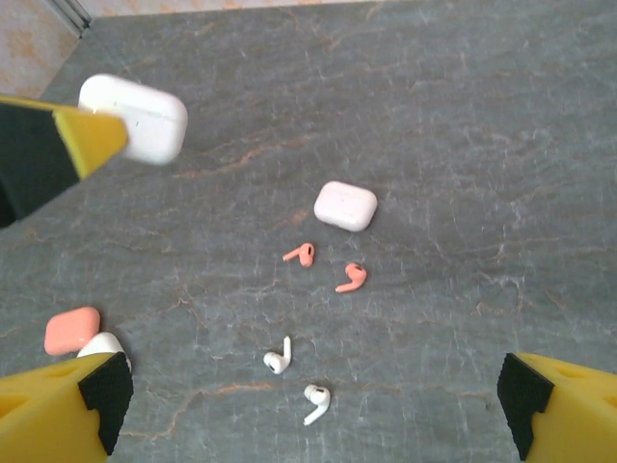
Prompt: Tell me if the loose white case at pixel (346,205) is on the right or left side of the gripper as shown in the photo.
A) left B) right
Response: B

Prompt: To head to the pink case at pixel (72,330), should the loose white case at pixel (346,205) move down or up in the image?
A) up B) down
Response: B

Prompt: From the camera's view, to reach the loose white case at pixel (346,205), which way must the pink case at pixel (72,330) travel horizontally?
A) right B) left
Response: A

